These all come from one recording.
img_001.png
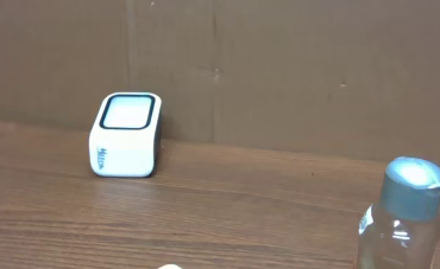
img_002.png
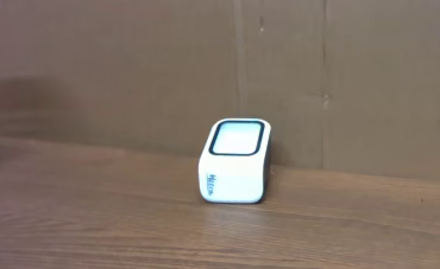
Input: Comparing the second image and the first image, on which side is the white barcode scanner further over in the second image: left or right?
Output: Right.
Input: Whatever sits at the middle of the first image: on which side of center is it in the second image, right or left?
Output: Right.
